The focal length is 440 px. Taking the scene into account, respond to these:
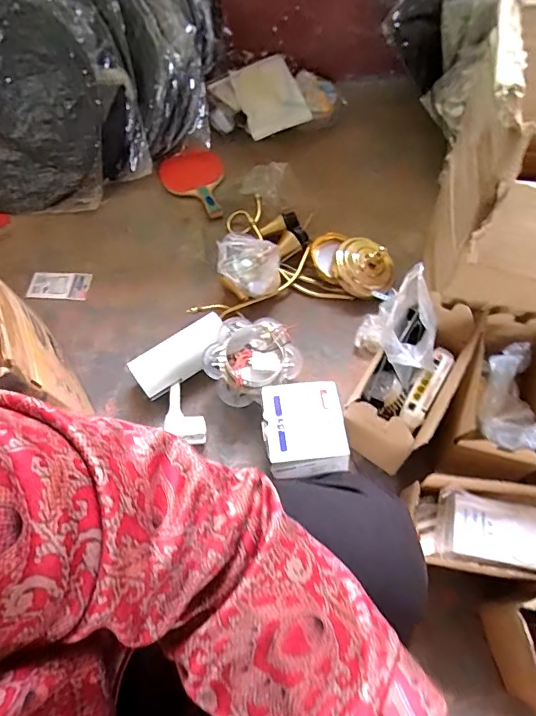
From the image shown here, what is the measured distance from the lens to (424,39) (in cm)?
106.8

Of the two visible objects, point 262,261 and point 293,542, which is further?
point 262,261

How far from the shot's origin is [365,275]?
2.857 feet

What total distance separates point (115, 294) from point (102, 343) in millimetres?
118

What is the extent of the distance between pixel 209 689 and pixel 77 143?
3.688 feet

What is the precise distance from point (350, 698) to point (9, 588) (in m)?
0.14

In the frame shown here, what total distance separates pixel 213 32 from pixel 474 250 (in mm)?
1021

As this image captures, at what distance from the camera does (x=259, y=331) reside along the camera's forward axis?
2.512 feet

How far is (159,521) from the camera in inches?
7.39

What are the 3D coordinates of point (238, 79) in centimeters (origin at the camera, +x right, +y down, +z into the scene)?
(-7.8, -73.9, 116.9)

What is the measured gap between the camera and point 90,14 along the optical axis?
1027mm

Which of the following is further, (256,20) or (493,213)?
(256,20)

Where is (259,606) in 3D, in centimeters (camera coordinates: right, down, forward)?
(-0.4, 10.9, 19.4)

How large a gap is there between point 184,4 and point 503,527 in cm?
129.6

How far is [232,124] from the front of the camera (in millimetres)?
1155

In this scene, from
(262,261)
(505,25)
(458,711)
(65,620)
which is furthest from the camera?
(262,261)

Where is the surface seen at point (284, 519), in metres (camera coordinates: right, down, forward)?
(0.008, 0.080, 0.220)

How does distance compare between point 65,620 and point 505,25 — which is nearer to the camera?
point 65,620

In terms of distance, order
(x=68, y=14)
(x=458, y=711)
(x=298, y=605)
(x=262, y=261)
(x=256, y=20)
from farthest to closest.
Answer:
1. (x=256, y=20)
2. (x=68, y=14)
3. (x=262, y=261)
4. (x=458, y=711)
5. (x=298, y=605)

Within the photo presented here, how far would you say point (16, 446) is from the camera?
0.14 meters

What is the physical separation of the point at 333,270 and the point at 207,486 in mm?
744

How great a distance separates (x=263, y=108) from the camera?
3.609ft

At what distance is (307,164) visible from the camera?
3.591ft
